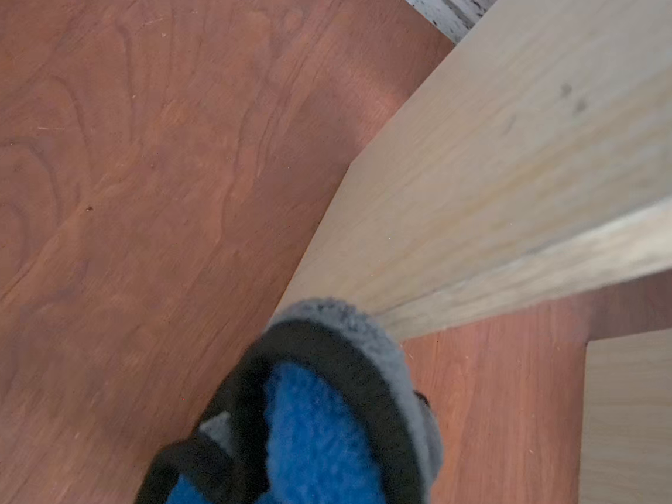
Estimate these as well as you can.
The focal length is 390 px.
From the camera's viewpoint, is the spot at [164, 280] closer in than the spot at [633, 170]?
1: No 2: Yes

1

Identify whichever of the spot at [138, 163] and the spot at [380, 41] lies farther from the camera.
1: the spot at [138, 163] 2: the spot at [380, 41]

2

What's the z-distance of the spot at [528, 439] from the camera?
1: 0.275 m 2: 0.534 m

1

